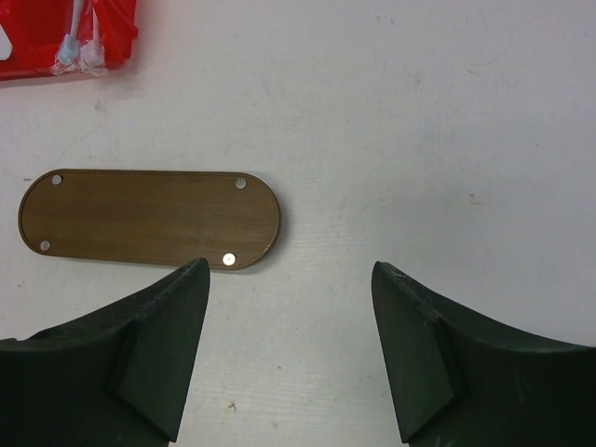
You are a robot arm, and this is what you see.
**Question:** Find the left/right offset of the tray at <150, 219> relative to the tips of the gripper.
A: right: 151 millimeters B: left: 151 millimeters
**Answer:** B

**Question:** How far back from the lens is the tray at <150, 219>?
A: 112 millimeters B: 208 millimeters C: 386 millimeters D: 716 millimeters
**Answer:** C

